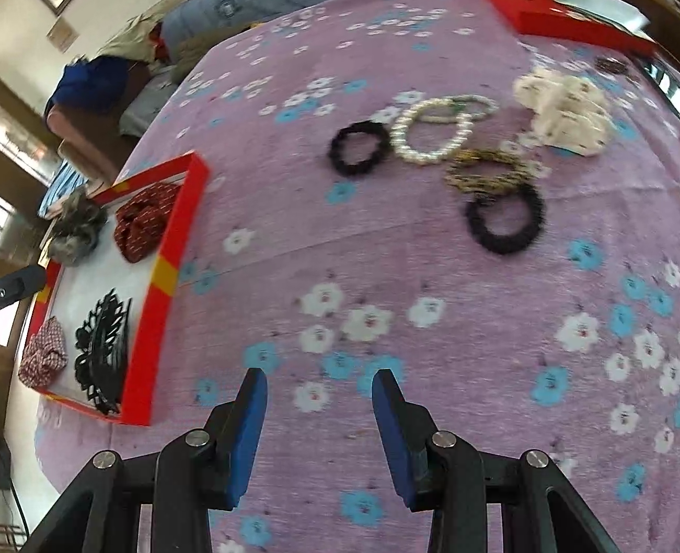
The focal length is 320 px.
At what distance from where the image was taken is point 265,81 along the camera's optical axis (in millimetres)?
373

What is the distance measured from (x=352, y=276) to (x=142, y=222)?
0.651 ft

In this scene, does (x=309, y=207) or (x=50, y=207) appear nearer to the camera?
(x=309, y=207)

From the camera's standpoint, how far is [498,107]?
0.23 m

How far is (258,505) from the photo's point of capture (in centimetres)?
15.1

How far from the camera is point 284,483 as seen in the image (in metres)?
0.15

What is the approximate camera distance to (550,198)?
0.592 feet

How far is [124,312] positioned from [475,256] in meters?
0.29

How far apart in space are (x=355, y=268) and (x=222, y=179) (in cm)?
18.0

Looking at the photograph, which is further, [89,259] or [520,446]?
[89,259]

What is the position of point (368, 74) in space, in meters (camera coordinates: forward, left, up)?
(0.305, -0.035, 0.225)

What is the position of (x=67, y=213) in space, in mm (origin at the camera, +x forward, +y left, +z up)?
(291, 341, 87)

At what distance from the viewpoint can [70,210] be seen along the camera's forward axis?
29.2 cm

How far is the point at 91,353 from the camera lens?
0.624 ft

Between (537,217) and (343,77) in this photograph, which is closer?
(537,217)

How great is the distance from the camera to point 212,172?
0.31 m

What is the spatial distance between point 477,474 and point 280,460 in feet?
0.45

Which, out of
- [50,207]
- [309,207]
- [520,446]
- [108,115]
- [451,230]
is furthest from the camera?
[50,207]

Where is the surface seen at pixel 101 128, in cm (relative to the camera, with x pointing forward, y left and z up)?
(127.0, 129.4, 84.6)

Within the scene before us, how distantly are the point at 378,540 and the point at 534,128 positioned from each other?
0.951 feet

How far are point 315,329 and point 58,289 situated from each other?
15.23 inches

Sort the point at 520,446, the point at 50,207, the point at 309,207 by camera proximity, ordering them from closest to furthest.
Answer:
the point at 520,446 → the point at 309,207 → the point at 50,207

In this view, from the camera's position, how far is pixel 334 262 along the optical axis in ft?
0.69
